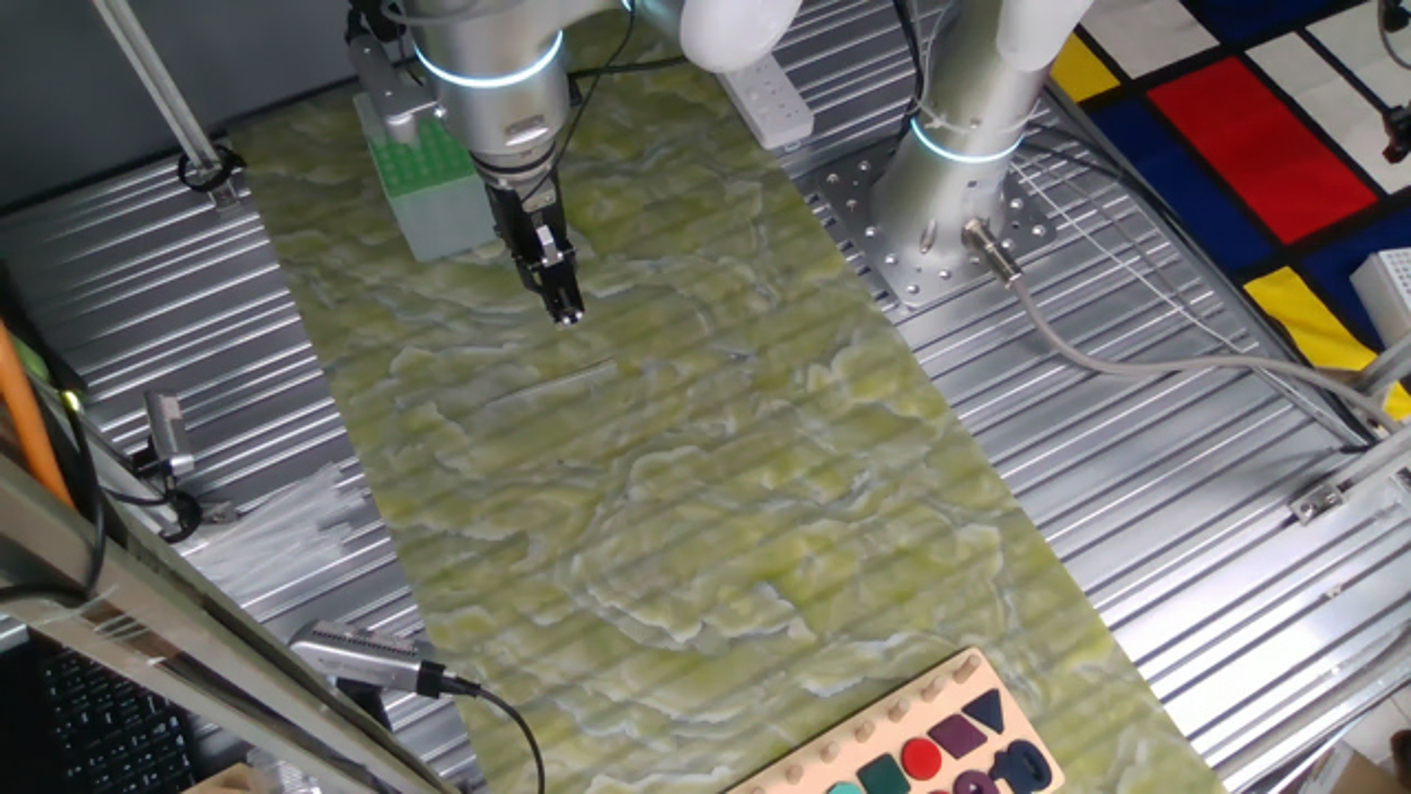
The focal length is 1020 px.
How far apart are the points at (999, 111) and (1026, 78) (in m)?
0.043
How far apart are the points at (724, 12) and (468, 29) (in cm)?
16.2
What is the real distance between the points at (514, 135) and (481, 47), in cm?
8.6
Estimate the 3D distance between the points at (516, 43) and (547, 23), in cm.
2.7
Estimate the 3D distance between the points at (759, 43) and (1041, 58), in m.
0.432
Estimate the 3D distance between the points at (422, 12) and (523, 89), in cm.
8.6
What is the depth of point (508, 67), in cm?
67.1
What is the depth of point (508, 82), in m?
0.687
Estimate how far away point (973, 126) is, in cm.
103.5
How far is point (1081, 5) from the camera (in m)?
0.920
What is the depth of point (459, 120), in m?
0.719
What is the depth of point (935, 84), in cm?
102.7
